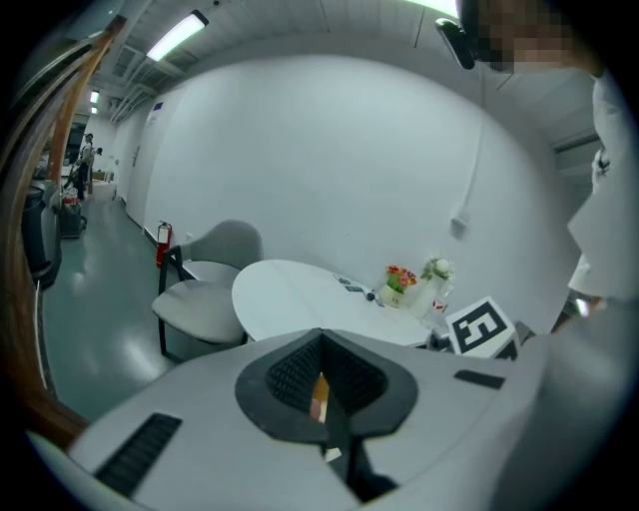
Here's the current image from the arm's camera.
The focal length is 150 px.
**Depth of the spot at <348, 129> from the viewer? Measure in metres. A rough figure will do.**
The depth is 0.69m.

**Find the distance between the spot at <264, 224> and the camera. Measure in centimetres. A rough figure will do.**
Close to 89cm.

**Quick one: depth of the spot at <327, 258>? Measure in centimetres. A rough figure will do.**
About 84cm from the camera.

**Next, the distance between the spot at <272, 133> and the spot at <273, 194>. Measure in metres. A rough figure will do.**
The distance is about 0.43m.

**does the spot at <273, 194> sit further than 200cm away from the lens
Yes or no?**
No.

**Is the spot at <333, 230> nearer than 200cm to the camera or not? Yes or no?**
Yes.

